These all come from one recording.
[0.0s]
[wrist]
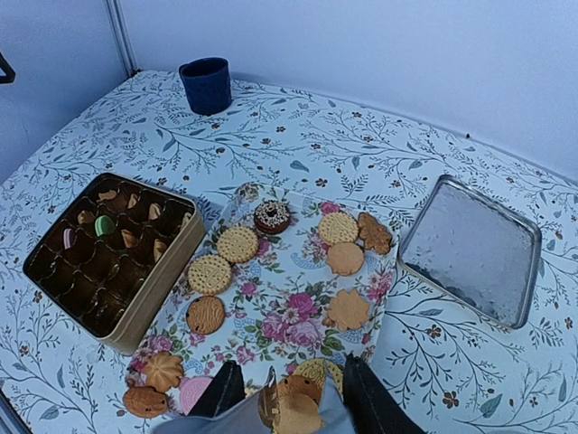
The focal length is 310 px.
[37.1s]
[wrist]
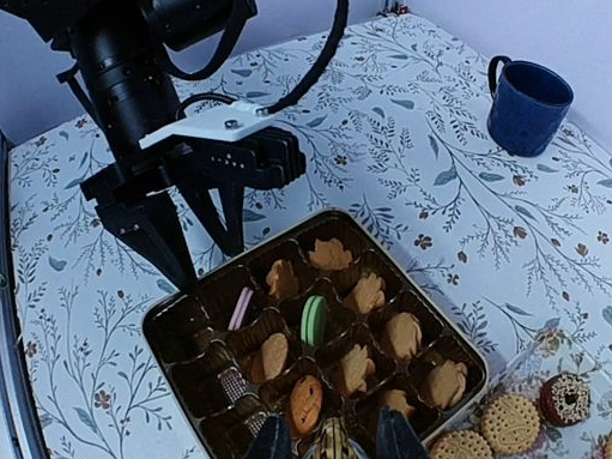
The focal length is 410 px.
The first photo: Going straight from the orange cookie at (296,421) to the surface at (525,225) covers 40 cm.
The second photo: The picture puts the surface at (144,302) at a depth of 34 cm.
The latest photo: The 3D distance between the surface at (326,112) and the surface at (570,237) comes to 32 cm.
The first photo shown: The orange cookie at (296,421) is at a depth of 21 cm.
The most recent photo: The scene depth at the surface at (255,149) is 20 cm.
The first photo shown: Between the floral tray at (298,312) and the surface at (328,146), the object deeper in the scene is the surface at (328,146).
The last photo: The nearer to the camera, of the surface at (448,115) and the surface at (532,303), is the surface at (532,303).
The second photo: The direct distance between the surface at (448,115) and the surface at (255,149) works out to 36 cm.
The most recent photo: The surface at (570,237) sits 36 cm from the camera.
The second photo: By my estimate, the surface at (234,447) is 23 cm from the camera.
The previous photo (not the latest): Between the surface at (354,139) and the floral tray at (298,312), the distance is 30 cm.
